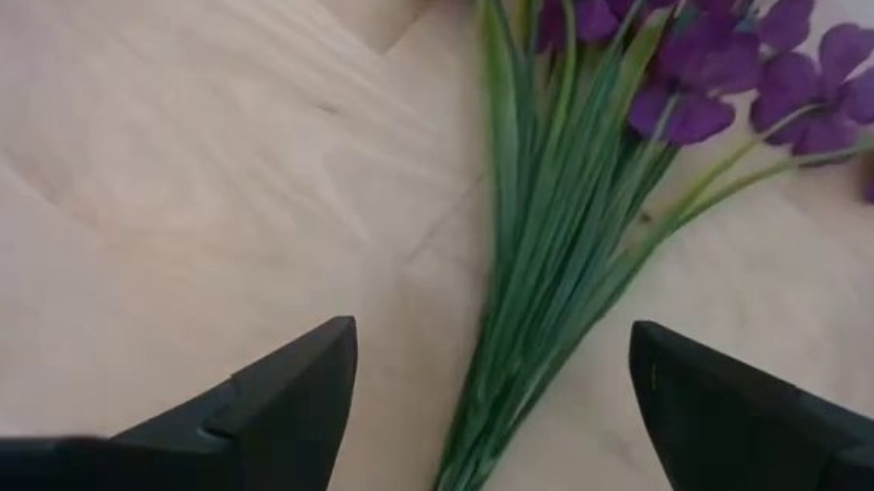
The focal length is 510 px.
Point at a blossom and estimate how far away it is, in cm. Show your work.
Location: (797, 87)
Opposite edges: (802, 53), (849, 144)
Size in the image = √((849 − 802)² + (144 − 53)²) = 102 px
Physical size ≈ 3.2 cm
Depth = focal length × physical size / size in the image = 510 × 3.2 / 102 = 16.0 cm
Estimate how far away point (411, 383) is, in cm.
13.9
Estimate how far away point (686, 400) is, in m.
0.09
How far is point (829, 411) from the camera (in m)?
0.07
